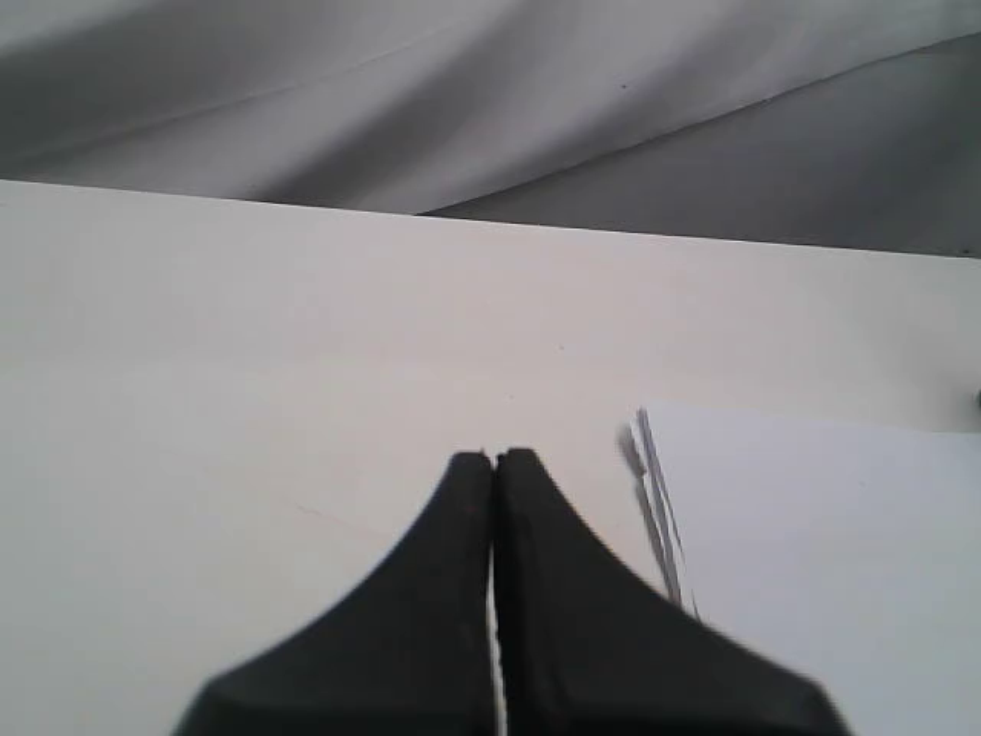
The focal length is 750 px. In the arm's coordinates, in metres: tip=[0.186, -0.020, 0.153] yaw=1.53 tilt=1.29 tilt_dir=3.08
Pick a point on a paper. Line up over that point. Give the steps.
Paper: at (833, 535)
Where the gripper would land: below the picture
Error right in the picture ~ 0.198 m
Error up in the picture ~ 0.178 m
Picture right, in the arm's axes = (cos(yaw), sin(yaw)) = (cos(1.53), sin(1.53)) = (0.041, 0.999)
Picture up, in the arm's axes = (-sin(yaw), cos(yaw)) = (-0.999, 0.041)
Move = error right * picture right + error up * picture up = 0.198 * (0.041, 0.999) + 0.178 * (-0.999, 0.041) = (-0.170, 0.205) m
New position = tip + move = (0.186, -0.020) + (-0.170, 0.205) = (0.016, 0.185) m
Length of the move = sqrt((-0.170)**2 + 0.205**2) = 0.266 m
Lined up already (within 0.02 m)? 0.266 >= 0.02, so no
